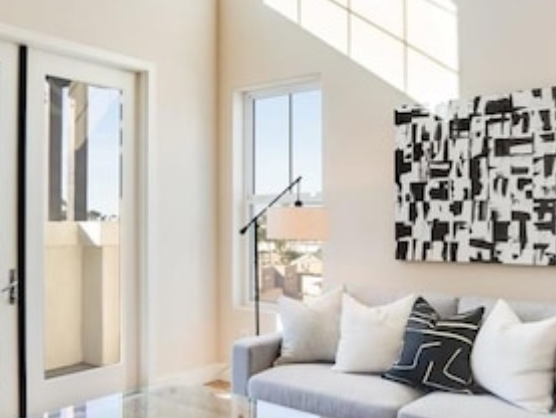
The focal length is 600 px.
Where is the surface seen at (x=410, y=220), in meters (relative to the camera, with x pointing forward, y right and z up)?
(3.68, 0.82, -0.07)

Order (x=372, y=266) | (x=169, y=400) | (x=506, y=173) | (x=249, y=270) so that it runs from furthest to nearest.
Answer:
1. (x=249, y=270)
2. (x=372, y=266)
3. (x=506, y=173)
4. (x=169, y=400)

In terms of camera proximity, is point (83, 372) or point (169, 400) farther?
point (83, 372)

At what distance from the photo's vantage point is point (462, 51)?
3534mm

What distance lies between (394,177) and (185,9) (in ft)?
6.84

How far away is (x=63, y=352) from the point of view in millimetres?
3877

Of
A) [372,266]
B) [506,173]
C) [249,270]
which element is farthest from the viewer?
[249,270]

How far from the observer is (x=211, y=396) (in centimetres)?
278

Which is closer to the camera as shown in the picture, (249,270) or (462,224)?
(462,224)

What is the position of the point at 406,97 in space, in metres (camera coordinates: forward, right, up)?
(3.78, 0.81, 0.69)

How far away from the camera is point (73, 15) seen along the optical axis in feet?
12.7

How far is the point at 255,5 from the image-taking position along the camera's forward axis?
458 centimetres

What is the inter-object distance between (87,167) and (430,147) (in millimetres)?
2207

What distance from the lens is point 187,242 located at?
454 centimetres

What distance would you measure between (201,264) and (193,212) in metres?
0.41

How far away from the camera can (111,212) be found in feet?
13.7

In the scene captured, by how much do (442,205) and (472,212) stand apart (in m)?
0.19

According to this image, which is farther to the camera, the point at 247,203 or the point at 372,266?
the point at 247,203

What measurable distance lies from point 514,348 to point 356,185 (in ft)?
5.24

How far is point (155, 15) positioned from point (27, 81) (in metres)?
1.11

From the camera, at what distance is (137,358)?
4.28 m

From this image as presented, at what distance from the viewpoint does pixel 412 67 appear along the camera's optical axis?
3753mm

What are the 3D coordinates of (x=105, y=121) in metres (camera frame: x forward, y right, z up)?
(4.18, -1.17, 0.59)
